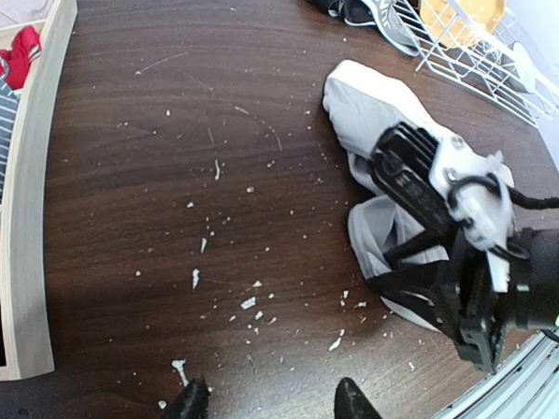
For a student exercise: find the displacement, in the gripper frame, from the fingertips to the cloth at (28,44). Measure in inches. left: 6.4; up: 5.5; forward: 4.6
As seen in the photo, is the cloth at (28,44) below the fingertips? no
